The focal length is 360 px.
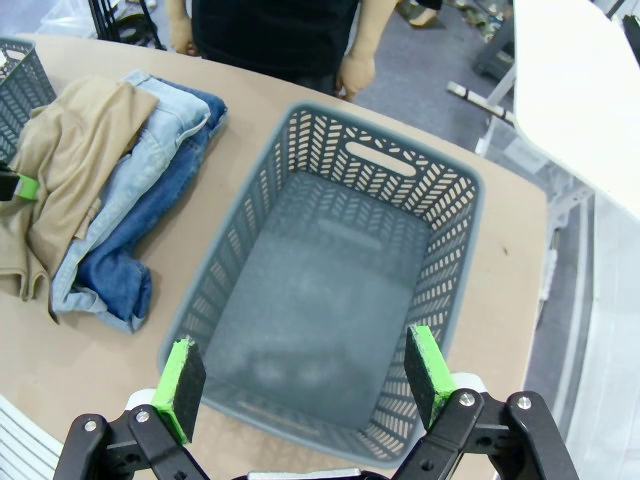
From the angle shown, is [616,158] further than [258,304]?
Yes

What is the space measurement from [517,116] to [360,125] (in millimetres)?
407

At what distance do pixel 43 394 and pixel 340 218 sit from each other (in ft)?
1.470

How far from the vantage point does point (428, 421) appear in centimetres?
10.1

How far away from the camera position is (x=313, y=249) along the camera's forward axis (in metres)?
0.435

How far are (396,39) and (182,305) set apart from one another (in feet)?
6.775

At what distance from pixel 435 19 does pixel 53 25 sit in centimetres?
246.4

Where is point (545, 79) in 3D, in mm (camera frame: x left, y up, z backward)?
(-505, 381, -641)

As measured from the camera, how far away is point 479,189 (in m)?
0.351

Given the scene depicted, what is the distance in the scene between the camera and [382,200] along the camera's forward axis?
0.462 metres

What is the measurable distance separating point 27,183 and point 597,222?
2.162 metres

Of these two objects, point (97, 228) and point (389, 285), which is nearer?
point (97, 228)

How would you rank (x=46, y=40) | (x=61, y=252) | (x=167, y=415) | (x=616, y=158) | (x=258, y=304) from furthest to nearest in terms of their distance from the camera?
(x=616, y=158), (x=46, y=40), (x=258, y=304), (x=61, y=252), (x=167, y=415)

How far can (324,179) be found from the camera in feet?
1.533

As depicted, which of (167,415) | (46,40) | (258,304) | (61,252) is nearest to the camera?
(167,415)

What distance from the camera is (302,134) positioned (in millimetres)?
399

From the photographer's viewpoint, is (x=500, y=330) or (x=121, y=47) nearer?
(x=500, y=330)

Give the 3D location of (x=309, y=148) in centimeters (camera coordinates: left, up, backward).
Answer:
(1.2, 12.0, -42.3)

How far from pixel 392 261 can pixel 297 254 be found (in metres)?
0.116

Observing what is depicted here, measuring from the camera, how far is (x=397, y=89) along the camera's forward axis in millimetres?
1675

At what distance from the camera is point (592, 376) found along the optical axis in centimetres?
117.2

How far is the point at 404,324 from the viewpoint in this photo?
1.363ft

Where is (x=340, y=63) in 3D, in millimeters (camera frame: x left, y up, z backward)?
(-42, 375, -669)
